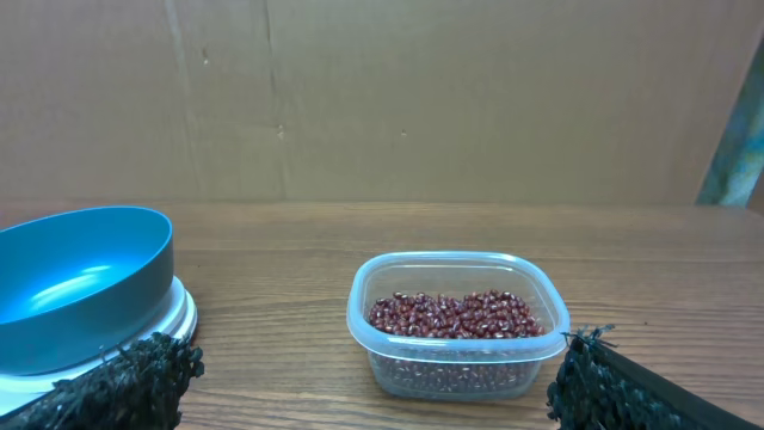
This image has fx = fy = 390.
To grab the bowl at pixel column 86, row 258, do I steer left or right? Left
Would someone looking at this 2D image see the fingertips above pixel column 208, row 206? No
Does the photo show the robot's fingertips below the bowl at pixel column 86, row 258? Yes
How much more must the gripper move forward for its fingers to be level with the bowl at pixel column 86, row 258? 24.6cm
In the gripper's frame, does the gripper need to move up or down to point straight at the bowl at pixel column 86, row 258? Down
